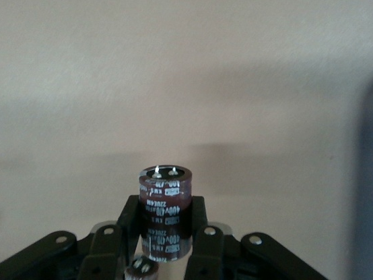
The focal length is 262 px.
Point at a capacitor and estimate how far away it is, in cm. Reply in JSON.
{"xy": [166, 208], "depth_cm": 13.2}
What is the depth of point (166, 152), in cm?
23.0
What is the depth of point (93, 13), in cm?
21.5
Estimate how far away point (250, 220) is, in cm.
23.5
